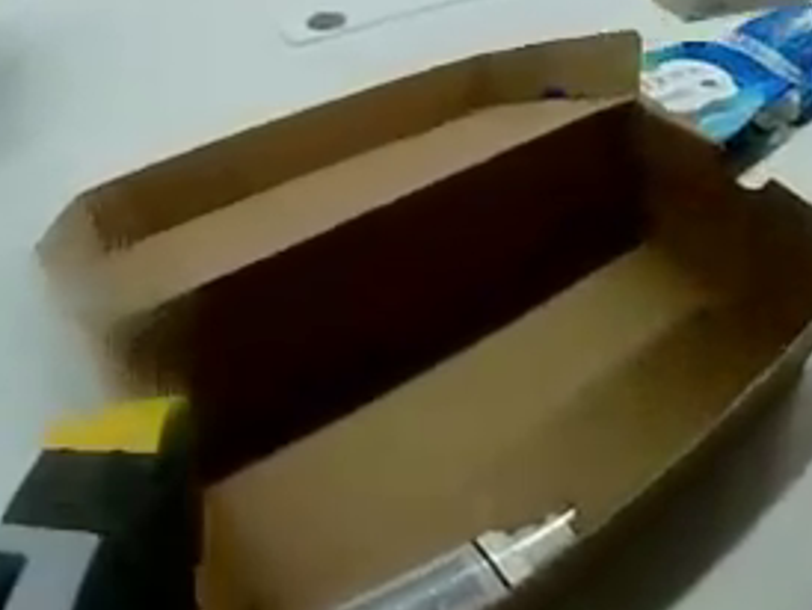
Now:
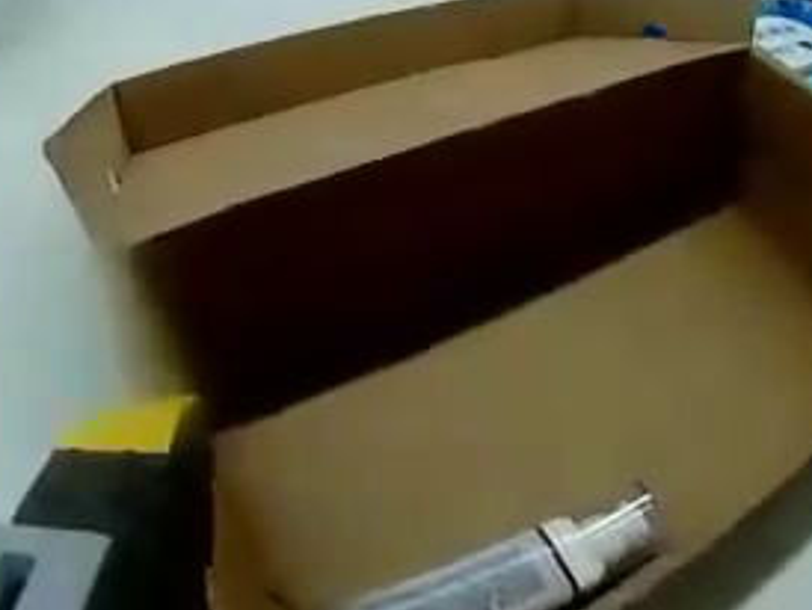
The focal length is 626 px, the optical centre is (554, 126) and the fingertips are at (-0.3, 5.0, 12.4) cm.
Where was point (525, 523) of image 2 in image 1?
[464, 537]
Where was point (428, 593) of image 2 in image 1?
[387, 606]
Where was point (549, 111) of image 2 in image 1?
[458, 177]
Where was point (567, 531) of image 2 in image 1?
[502, 544]
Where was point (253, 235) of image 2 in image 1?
[214, 314]
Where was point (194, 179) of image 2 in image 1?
[159, 269]
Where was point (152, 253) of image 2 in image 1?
[129, 337]
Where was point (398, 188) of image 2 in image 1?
[336, 259]
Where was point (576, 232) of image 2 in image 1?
[500, 281]
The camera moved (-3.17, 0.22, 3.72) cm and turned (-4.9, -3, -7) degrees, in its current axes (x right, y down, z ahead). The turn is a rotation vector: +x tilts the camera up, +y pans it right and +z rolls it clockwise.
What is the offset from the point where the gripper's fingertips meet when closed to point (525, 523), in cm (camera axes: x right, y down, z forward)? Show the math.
Same point in image 1: (464, 537)
Lens distortion: too large to triangulate
Depth ≈ 19.3 cm
Right of the camera ≈ -1.0 cm
Down from the camera ≈ 14.4 cm
Offset = (right, down, depth) − fingertips = (-1.0, 14.4, 19.3) − (-0.3, 5.0, 12.4) = (-0.7, 9.4, 6.9) cm
Would closing now pinch that exact spot? no
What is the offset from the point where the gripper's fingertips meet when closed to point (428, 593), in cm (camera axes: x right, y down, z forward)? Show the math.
Same point in image 1: (387, 606)
Lens distortion: too large to triangulate
Depth ≈ 14.7 cm
Right of the camera ≈ -3.8 cm
Down from the camera ≈ 14.1 cm
Offset = (right, down, depth) − fingertips = (-3.8, 14.1, 14.7) − (-0.3, 5.0, 12.4) = (-3.5, 9.1, 2.3) cm
Would closing now pinch that exact spot? no
